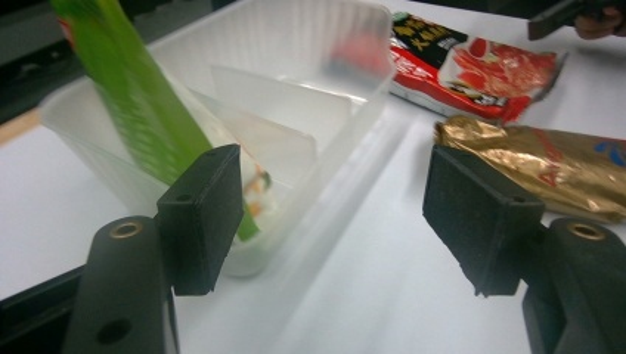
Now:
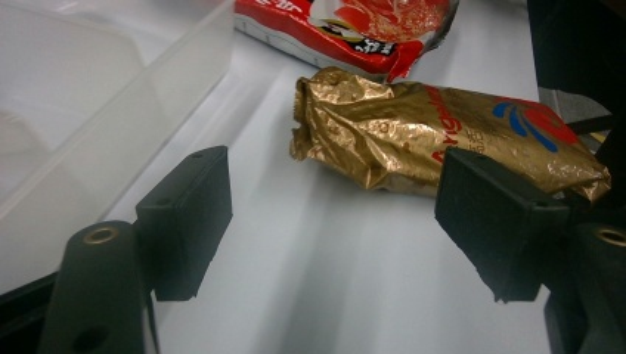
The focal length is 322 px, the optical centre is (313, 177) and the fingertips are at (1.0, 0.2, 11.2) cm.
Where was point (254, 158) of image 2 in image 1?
[402, 174]
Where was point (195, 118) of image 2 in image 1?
[361, 147]
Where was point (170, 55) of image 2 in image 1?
[362, 110]
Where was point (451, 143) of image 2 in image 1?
[553, 168]
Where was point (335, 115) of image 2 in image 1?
[463, 146]
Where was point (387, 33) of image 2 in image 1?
[499, 89]
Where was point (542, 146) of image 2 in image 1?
out of view
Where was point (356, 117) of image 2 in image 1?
[478, 148]
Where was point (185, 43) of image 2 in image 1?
[369, 102]
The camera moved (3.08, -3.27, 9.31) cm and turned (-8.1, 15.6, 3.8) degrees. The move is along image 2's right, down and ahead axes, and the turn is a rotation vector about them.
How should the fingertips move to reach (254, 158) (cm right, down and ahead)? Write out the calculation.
In image 1: (402, 174)
Lens distortion: small
Without the rotation = (402, 174) rotated by (8.1, -15.6, -3.8) degrees = (311, 126)
Disparity in x = 311 - 254 = 57 px
Pixels from centre = 311 - 313 = -2 px
Depth = (focal length × move right - pixels from centre × move ahead) / disparity = (322 × 3.08 - (-2) × 9.31) / 57 = (991.76 - (-18.62)) / 57 = 1010.38 / 57 = 17.7 cm
Right of the camera = (x - centre x) × depth / focal length = (254 - 313) × 17.7 / 322 = -3.2 cm
Down from the camera = (y - centre y) × depth / focal length = (158 - 177) × 17.7 / 322 = -1.0 cm
From the fingertips = (right, down, depth) - fingertips = (-3.2, -1.0, 17.7) - (1.0, 0.2, 11.2) = (-4.2, -1.2, 6.5) cm
Between the fingers? no
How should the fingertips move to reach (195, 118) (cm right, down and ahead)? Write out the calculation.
In image 1: (361, 147)
Lens distortion: small
Without the rotation = (361, 147) rotated by (8.1, -15.6, -3.8) degrees = (269, 100)
Disparity in x = 269 - 195 = 74 px
Pixels from centre = 269 - 313 = -44 px
Depth = (focal length × move right - pixels from centre × move ahead) / disparity = (322 × 3.08 - (-44) × 9.31) / 74 = (991.76 - (-409.64)) / 74 = 1401.4 / 74 = 18.9 cm
Right of the camera = (x - centre x) × depth / focal length = (195 - 313) × 18.9 / 322 = -6.9 cm
Down from the camera = (y - centre y) × depth / focal length = (118 - 177) × 18.9 / 322 = -3.5 cm
From the fingertips = (right, down, depth) - fingertips = (-6.9, -3.5, 18.9) - (1.0, 0.2, 11.2) = (-7.9, -3.7, 7.7) cm
Between the fingers? no
